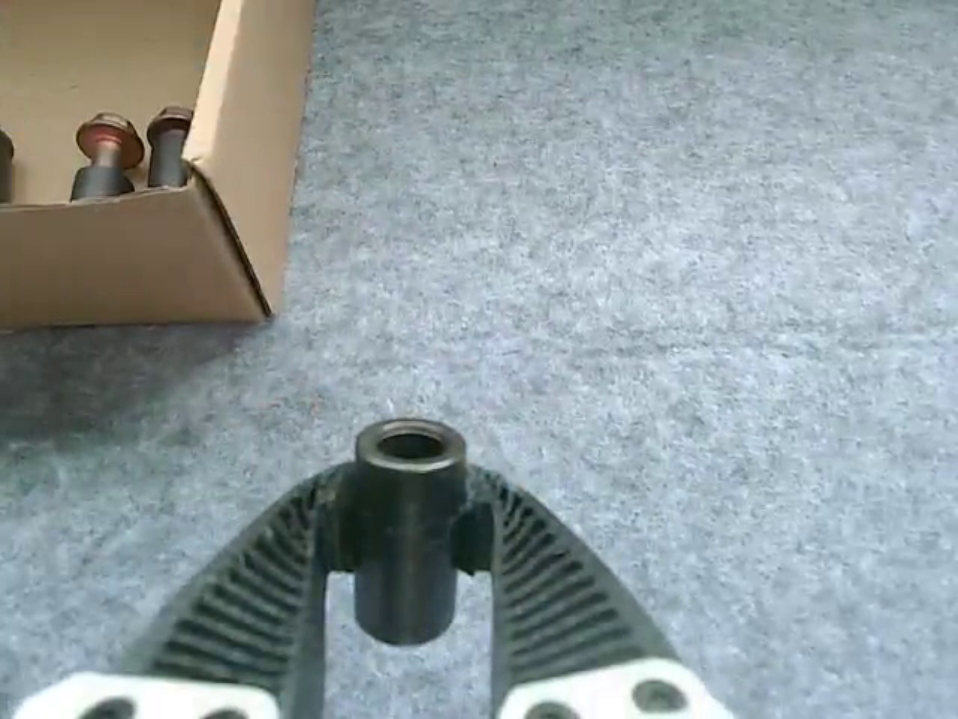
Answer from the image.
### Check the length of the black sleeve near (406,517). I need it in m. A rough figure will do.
0.04 meters

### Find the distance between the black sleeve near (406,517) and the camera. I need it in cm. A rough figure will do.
11 centimeters

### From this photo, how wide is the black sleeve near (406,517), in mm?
19 millimeters

